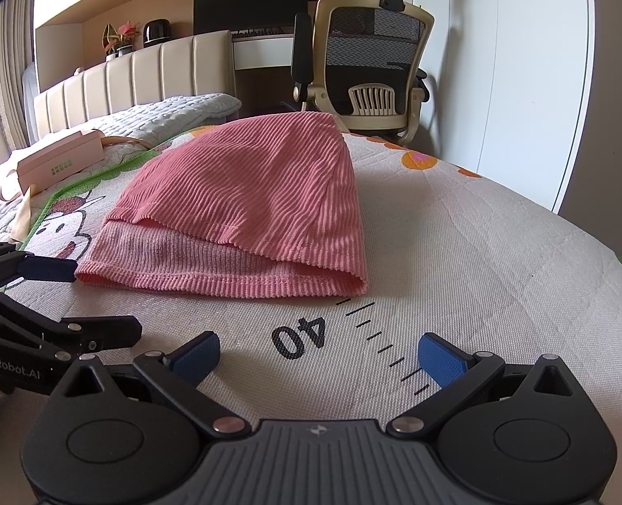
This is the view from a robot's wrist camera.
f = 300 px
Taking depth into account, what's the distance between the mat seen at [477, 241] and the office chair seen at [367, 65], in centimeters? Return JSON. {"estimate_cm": 100.4}
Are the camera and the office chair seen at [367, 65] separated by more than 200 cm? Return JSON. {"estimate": false}
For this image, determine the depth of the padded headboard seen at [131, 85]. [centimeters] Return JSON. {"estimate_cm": 125.9}
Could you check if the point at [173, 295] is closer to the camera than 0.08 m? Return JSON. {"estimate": false}
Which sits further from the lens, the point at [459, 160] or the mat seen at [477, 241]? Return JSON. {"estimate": "point at [459, 160]"}
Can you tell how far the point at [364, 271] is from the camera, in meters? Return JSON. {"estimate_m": 0.178}
